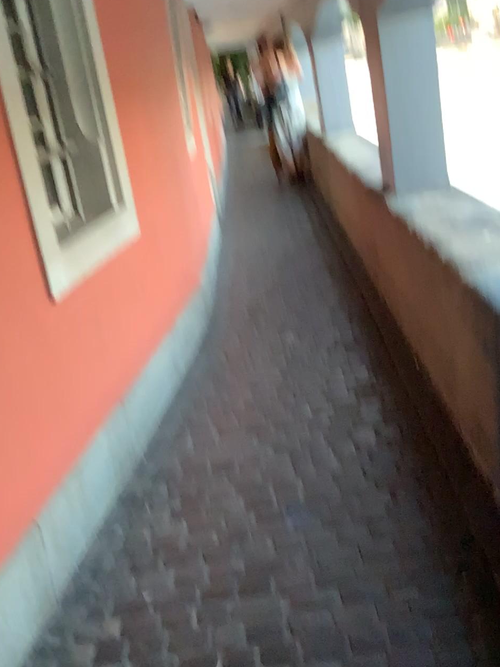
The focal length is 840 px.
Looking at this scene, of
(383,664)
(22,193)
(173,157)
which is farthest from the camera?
(173,157)

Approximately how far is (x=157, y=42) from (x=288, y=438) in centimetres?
243

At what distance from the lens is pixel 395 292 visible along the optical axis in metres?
3.85

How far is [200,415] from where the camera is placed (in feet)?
11.4

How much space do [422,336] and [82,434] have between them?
4.55 feet

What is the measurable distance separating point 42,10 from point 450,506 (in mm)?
2251

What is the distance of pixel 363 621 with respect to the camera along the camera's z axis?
2.07 metres

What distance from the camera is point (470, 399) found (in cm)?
268

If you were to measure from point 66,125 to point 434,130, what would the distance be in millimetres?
1954

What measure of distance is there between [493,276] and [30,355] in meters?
1.39

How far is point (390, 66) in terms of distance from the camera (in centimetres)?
405

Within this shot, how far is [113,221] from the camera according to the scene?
3.24 m

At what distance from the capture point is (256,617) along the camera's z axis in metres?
2.15

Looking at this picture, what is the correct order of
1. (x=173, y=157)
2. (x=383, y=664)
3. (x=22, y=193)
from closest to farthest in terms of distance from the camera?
(x=383, y=664) → (x=22, y=193) → (x=173, y=157)

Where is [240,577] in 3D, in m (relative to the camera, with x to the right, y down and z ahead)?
(-0.03, 0.68, 2.32)

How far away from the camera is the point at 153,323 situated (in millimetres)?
3741

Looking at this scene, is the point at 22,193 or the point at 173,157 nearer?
the point at 22,193

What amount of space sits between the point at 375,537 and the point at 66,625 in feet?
2.91

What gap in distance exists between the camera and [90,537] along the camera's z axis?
264 centimetres

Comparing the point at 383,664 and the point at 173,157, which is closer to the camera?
the point at 383,664

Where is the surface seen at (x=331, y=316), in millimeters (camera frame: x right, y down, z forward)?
(437, -93, 4486)

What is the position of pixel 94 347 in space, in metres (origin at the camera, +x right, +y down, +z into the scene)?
(-0.55, 0.05, 2.97)
